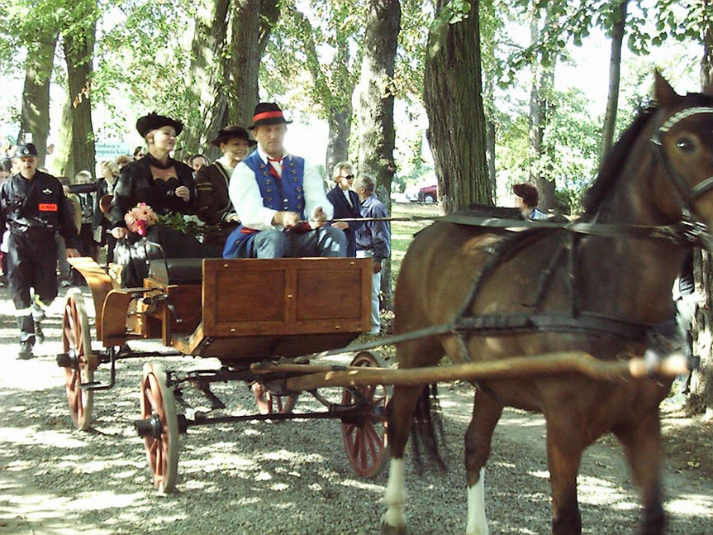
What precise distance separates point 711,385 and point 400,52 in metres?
14.3

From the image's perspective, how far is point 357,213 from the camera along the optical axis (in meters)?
10.8

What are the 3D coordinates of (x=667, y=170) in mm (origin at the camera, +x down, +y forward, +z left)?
(-388, 3572, -1252)

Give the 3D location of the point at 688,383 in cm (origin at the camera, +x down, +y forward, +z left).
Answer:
(99, 758, -283)

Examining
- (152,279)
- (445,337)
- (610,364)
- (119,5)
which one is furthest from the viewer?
(119,5)

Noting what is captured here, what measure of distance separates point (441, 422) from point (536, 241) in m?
1.67

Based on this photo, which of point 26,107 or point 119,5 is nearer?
point 119,5

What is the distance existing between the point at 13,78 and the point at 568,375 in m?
42.8

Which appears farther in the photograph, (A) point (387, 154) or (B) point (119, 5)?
(B) point (119, 5)

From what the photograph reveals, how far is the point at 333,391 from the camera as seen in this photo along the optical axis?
9148 mm

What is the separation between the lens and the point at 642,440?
390 centimetres

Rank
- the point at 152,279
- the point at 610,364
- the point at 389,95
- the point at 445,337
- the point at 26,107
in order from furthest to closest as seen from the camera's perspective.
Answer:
the point at 26,107
the point at 389,95
the point at 152,279
the point at 445,337
the point at 610,364

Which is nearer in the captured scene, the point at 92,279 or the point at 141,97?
the point at 92,279

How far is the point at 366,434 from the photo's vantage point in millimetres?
6234

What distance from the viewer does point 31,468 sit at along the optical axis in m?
6.27

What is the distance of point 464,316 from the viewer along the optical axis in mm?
4574

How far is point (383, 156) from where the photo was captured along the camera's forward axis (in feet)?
41.6

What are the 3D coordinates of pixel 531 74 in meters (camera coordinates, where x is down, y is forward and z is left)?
(-6.15, 28.30, -5.58)

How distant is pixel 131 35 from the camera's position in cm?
1758

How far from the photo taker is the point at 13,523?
519 cm

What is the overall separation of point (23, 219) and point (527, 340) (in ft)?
26.0

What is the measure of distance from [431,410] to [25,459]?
3.05m

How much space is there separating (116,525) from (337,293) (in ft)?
6.31
